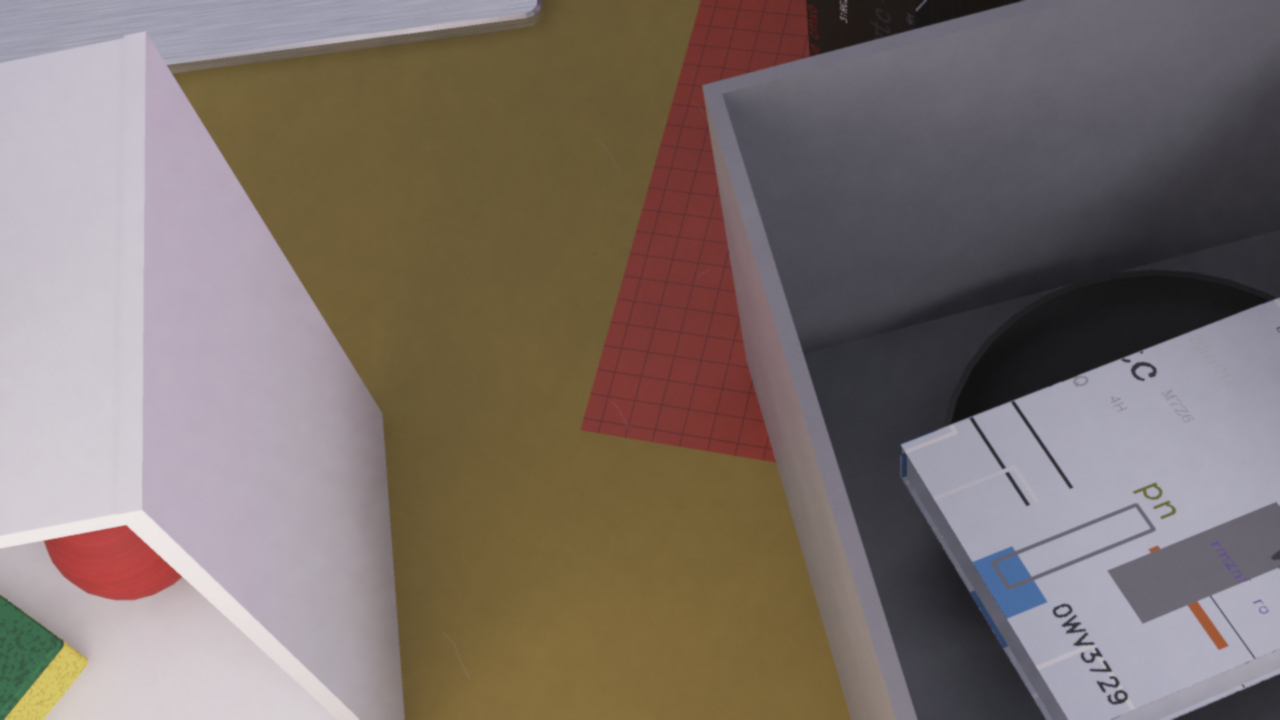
Question: From the camera's point of view, is the surface at (641,214) more than 200 cm away?
[A] No [B] Yes
Answer: A

Question: More than 100 cm between the camera and the surface at (951,237)?
[A] Yes [B] No
Answer: B

Question: So how far away from us is the surface at (719,226) in this picture?
[A] 127.2 cm [B] 83.7 cm
Answer: B

